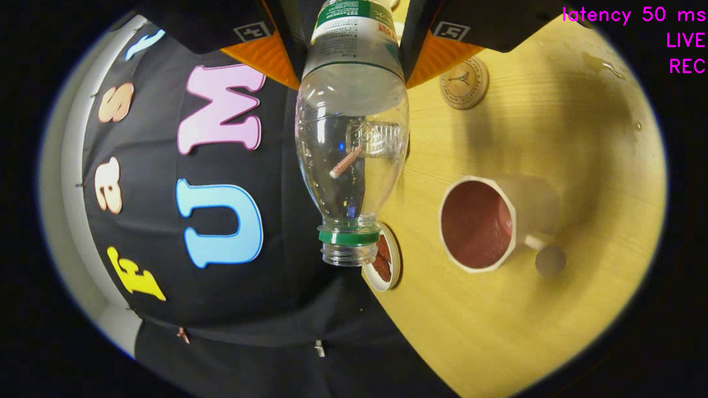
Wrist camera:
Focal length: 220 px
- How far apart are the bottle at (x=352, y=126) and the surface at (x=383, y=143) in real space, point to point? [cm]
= 1.7
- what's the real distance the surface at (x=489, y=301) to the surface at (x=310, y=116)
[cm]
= 34.3
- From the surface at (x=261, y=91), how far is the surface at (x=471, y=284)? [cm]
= 72.8
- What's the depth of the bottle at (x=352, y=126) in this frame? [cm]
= 9.1
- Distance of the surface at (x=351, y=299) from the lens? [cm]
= 82.3
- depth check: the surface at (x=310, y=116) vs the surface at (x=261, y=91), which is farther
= surface at (x=261, y=91)
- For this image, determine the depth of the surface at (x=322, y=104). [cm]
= 9.1
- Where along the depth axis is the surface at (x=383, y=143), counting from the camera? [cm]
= 9.6
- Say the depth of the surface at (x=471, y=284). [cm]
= 27.6
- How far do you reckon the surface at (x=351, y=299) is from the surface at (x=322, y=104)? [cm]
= 90.9
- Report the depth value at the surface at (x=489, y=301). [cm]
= 23.6
